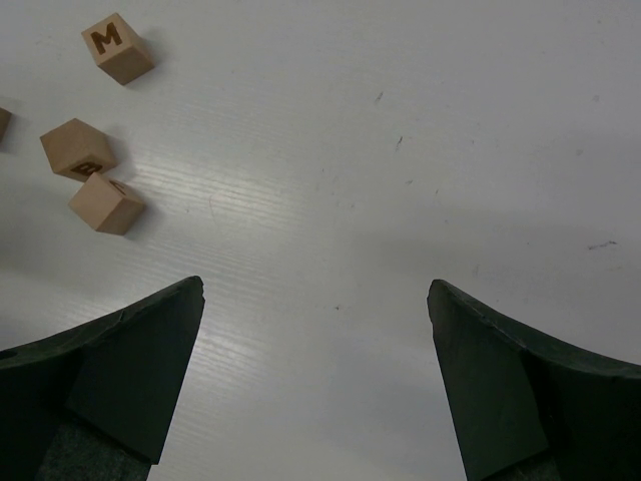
To avoid the wood block at pixel [116, 47], the gripper should sidestep right.
To line up with the plain block at pixel [76, 147], the gripper should sidestep left.
Considering only the image's vertical axis, the way the plain block at pixel [76, 147] lies from the wood block at pixel [116, 47] is down.
